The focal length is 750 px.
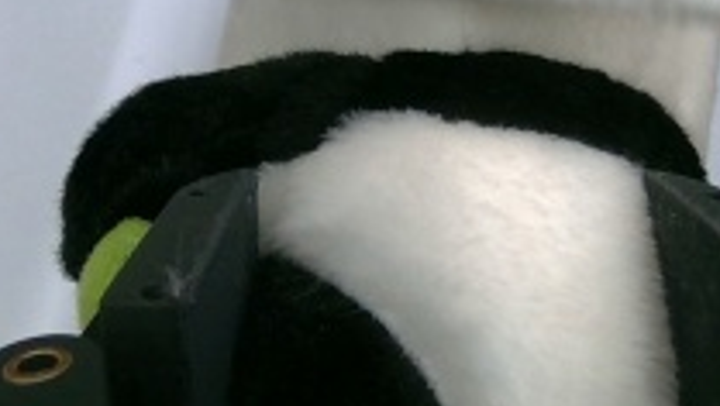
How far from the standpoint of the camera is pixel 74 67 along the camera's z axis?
26.8 cm

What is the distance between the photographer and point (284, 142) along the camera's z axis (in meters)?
0.097

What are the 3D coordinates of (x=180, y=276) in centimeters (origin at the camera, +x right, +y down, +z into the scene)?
(-1.7, 0.7, 7.0)

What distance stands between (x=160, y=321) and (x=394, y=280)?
0.030 m

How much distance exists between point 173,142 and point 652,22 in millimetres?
99

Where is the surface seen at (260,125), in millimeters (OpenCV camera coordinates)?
(-13, -10, 97)

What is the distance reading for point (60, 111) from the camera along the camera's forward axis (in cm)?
26.1

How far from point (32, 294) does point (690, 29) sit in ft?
0.661

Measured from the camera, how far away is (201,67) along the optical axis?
266mm

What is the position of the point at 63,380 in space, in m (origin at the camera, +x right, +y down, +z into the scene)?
(-0.025, 0.015, 0.064)

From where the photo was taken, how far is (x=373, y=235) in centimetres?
8.9

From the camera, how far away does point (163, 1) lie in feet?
0.911

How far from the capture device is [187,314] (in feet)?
0.223

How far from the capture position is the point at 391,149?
97 mm

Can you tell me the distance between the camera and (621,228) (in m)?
0.092

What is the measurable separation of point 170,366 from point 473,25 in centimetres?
10.3
